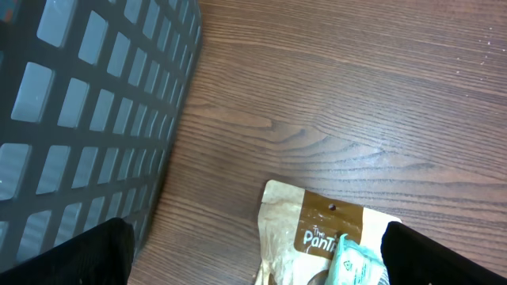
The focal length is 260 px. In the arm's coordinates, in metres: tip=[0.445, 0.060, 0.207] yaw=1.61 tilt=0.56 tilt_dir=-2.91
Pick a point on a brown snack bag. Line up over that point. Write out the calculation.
Brown snack bag: pixel (305, 218)
Where the gripper would land: (273, 189)
Error right in the image ≈ 0.035 m
Error up in the image ≈ -0.029 m
Image right, in the arm's axes = (cos(yaw), sin(yaw)) = (cos(1.61), sin(1.61)) = (-0.039, 0.999)
Image up, in the arm's axes = (-sin(yaw), cos(yaw)) = (-0.999, -0.039)
Move = error right × image right + error up × image up = 0.035 × (-0.039, 0.999) + (-0.029) × (-0.999, -0.039) = (0.028, 0.036) m
New position = tip + move = (0.445, 0.060) + (0.028, 0.036) = (0.473, 0.096) m
Length of the move = √(0.028² + 0.036²) = 0.046 m
Lined up before moving (within 0.02 m)? 0.046 ≥ 0.02, so no
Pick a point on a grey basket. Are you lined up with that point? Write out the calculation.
Grey basket: pixel (99, 55)
Where the gripper would land: (273, 189)
Error right in the image ≈ -0.091 m
Error up in the image ≈ 0.086 m
Image right, in the arm's axes = (cos(yaw), sin(yaw)) = (cos(1.61), sin(1.61)) = (-0.039, 0.999)
Image up, in the arm's axes = (-sin(yaw), cos(yaw)) = (-0.999, -0.039)
Move = error right × image right + error up × image up = -0.091 × (-0.039, 0.999) + 0.086 × (-0.999, -0.039) = (-0.082, -0.094) m
New position = tip + move = (0.445, 0.060) + (-0.082, -0.094) = (0.363, -0.034) m
Length of the move = √((-0.082)² + (-0.094)²) = 0.125 m
Lined up (within 0.02 m)? 0.125 ≥ 0.02, so no
